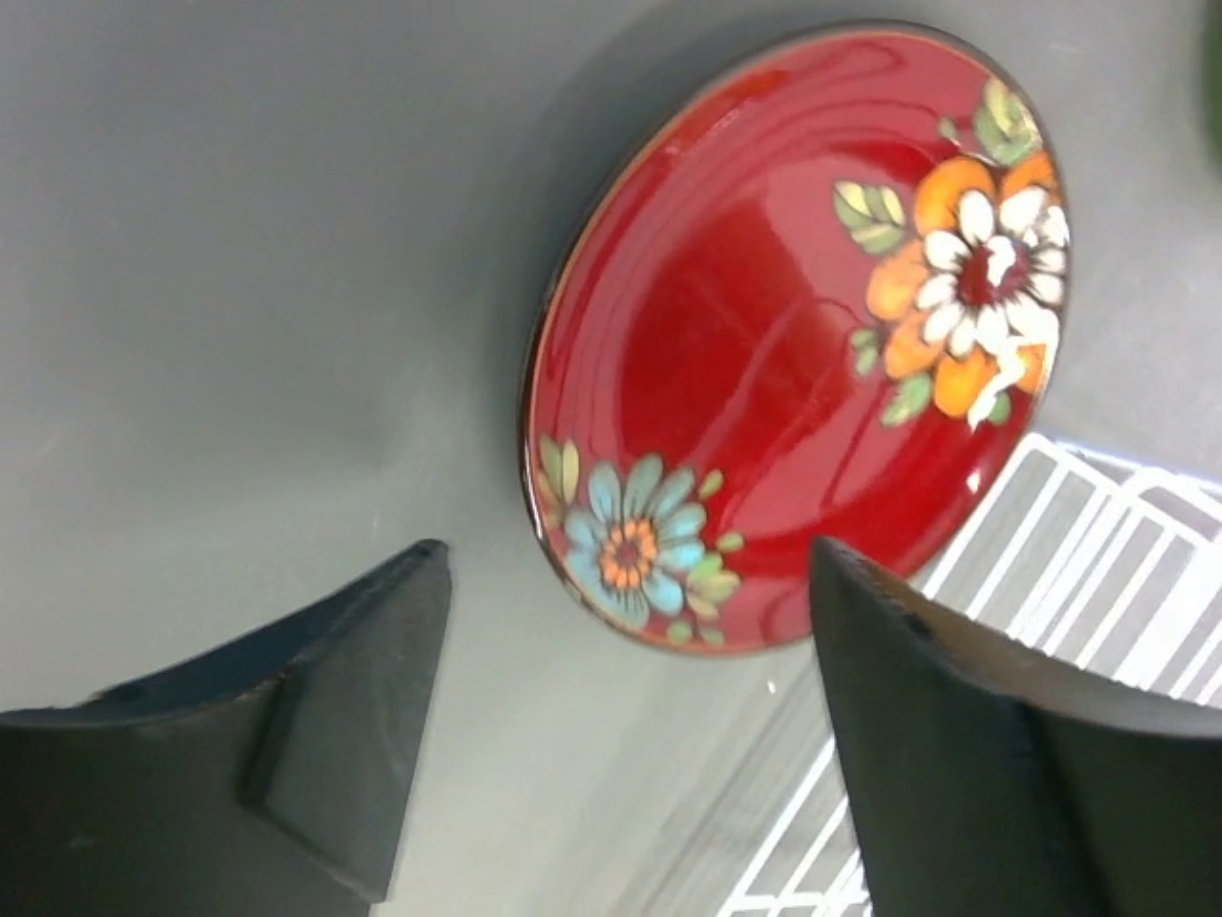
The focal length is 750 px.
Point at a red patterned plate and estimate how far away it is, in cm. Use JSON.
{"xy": [799, 333], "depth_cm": 18.8}
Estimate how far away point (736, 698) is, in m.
0.247
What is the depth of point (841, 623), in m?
0.124
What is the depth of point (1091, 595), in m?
0.318
